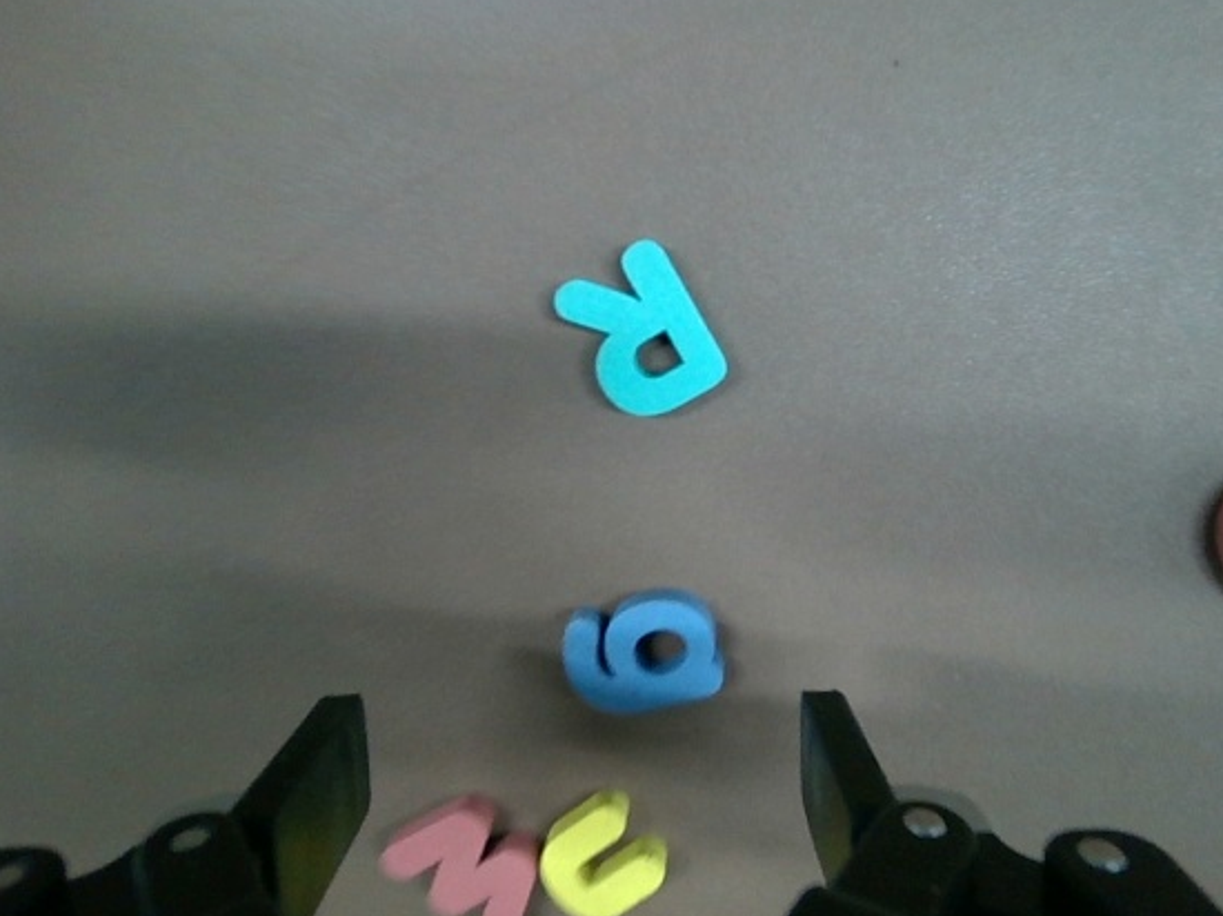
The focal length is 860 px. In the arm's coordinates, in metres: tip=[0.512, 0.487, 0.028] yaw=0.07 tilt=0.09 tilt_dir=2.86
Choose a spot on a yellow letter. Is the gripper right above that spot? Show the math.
Yellow letter: pixel (601, 859)
Going straight down, the gripper lands at: (598, 667)
Error right in the picture ≈ -0.001 m
Error up in the picture ≈ -0.048 m
Picture right, in the arm's axes = (cos(yaw), sin(yaw)) = (cos(0.07), sin(0.07)) = (0.998, 0.070)
Picture up, in the arm's axes = (-sin(yaw), cos(yaw)) = (-0.070, 0.998)
Move = error right × picture right + error up × picture up = -0.001 × (0.998, 0.070) + (-0.048) × (-0.070, 0.998) = (0.002, -0.048) m
New position = tip + move = (0.512, 0.487) + (0.002, -0.048) = (0.514, 0.439) m
Distance to move = √(0.002² + (-0.048)²) = 0.048 m
Lined up (within 0.02 m)? 0.048 ≥ 0.02, so no
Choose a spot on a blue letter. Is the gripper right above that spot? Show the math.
Blue letter: pixel (641, 652)
Going straight down, the gripper lands at: (598, 667)
Error right in the picture ≈ 0.008 m
Error up in the picture ≈ 0.001 m
Picture right, in the arm's axes = (cos(yaw), sin(yaw)) = (cos(0.07), sin(0.07)) = (0.998, 0.070)
Picture up, in the arm's axes = (-sin(yaw), cos(yaw)) = (-0.070, 0.998)
Move = error right × picture right + error up × picture up = 0.008 × (0.998, 0.070) + 0.001 × (-0.070, 0.998) = (0.008, 0.002) m
New position = tip + move = (0.512, 0.487) + (0.008, 0.002) = (0.520, 0.489) m
Distance to move = √(0.008² + 0.002²) = 0.008 m
Lined up (within 0.02 m)? 0.008 < 0.02, so yes
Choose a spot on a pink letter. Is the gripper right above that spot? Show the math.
Pink letter: pixel (465, 865)
Going straight down, the gripper lands at: (598, 667)
Error right in the picture ≈ -0.031 m
Error up in the picture ≈ -0.047 m
Picture right, in the arm's axes = (cos(yaw), sin(yaw)) = (cos(0.07), sin(0.07)) = (0.998, 0.070)
Picture up, in the arm's axes = (-sin(yaw), cos(yaw)) = (-0.070, 0.998)
Move = error right × picture right + error up × picture up = -0.031 × (0.998, 0.070) + (-0.047) × (-0.070, 0.998) = (-0.028, -0.049) m
New position = tip + move = (0.512, 0.487) + (-0.028, -0.049) = (0.484, 0.438) m
Distance to move = √((-0.028)² + (-0.049)²) = 0.056 m
Lined up (within 0.02 m)? 0.056 ≥ 0.02, so no
